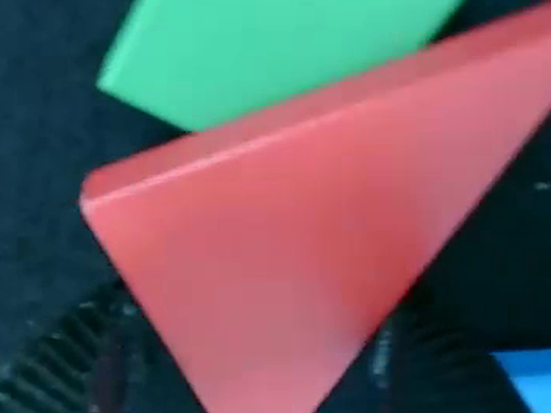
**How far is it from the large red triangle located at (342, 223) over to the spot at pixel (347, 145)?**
1.3 cm

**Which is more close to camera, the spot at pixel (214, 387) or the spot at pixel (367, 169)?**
the spot at pixel (367, 169)

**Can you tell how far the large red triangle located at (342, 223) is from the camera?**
10.4 cm

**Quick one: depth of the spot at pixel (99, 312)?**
11.0 cm

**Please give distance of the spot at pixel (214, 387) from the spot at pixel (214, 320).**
1.5 cm

